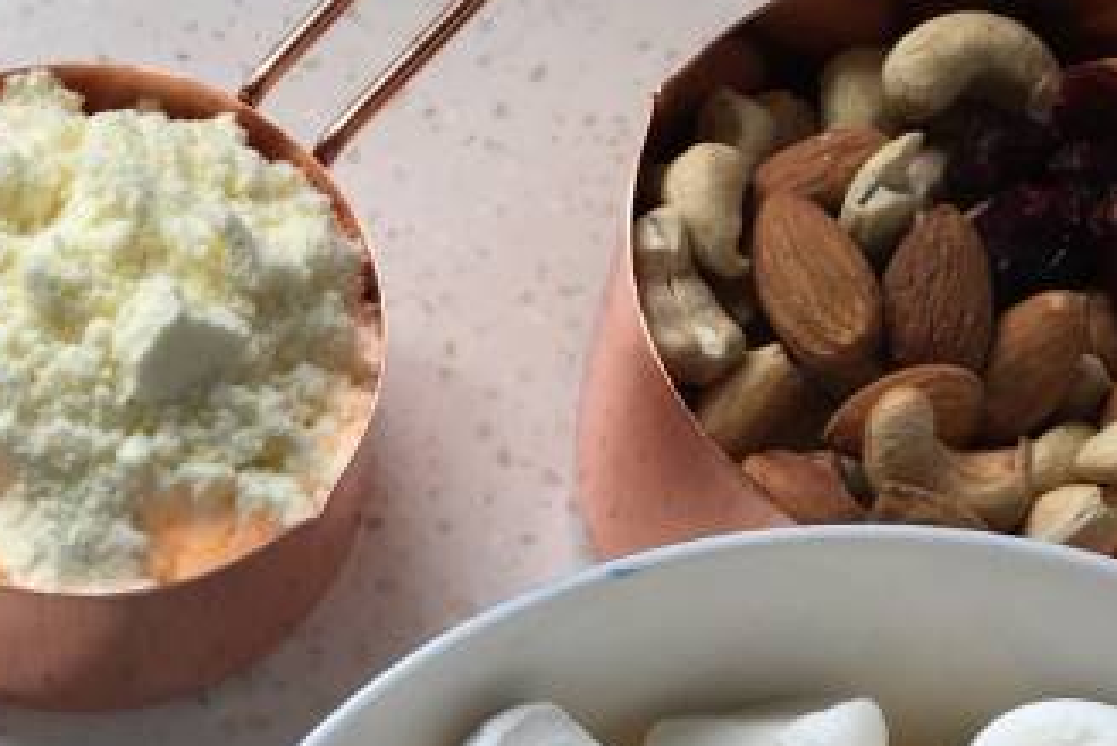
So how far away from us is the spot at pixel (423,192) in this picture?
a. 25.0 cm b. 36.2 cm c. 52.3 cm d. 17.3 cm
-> c
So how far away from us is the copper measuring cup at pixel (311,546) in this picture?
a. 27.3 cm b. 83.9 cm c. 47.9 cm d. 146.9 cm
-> c
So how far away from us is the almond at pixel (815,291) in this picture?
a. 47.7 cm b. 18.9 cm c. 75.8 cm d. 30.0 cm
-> a
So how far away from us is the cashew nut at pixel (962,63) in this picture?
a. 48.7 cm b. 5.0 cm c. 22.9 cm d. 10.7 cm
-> a
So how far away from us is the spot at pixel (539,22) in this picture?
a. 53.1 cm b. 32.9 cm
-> a
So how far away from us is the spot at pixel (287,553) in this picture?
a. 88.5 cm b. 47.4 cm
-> b
